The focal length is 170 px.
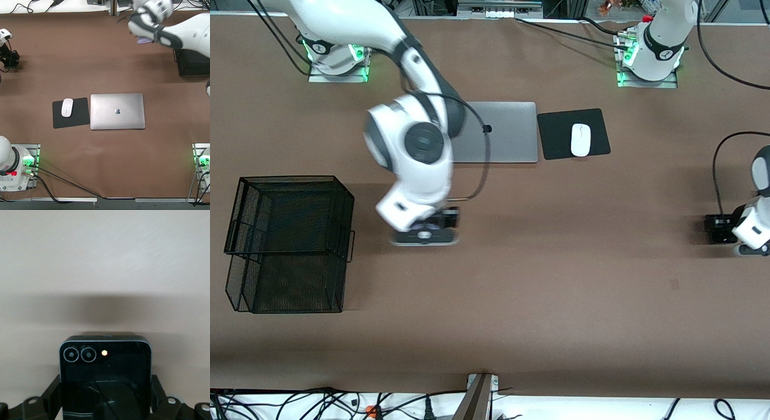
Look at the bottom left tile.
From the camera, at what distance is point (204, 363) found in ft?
0.545

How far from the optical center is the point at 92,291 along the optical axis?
0.165 m

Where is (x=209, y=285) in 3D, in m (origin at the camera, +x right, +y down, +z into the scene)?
(0.097, -0.028, 0.151)

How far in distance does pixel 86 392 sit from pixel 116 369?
0.097ft

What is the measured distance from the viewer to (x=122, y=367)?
0.128 m

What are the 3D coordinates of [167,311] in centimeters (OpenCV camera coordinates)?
(6.1, -0.4, 16.1)

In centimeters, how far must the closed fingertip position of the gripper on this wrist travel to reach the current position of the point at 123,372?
4.3

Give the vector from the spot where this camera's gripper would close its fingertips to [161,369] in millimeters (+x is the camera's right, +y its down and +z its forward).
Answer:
(57, -6, 9)

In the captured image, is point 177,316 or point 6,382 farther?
point 6,382

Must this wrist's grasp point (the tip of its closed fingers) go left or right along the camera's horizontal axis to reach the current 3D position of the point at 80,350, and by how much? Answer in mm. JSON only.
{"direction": "left", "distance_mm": 20}

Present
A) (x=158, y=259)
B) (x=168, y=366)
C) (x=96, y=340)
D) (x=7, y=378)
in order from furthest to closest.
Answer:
(x=7, y=378) > (x=168, y=366) > (x=158, y=259) > (x=96, y=340)

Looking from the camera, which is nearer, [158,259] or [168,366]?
[158,259]

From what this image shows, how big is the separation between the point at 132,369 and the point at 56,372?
9.6 centimetres

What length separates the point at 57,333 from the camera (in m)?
0.177

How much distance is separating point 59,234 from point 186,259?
0.117 m

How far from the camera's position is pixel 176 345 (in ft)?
0.546

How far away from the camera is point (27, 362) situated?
187mm

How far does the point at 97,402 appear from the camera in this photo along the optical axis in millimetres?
131

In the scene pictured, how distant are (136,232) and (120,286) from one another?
4.9 centimetres

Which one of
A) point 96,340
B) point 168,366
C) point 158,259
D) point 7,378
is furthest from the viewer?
point 7,378

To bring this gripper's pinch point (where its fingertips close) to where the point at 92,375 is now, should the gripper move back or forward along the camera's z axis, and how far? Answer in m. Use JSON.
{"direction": "back", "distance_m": 0.034}

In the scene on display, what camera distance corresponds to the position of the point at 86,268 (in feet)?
0.527

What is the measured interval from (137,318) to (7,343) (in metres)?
0.138

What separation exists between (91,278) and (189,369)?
13.6 centimetres

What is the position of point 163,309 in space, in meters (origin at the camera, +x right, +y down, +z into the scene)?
(0.057, -0.005, 0.161)

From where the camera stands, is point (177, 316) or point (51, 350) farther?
point (51, 350)

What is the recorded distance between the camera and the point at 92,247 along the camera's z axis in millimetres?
156
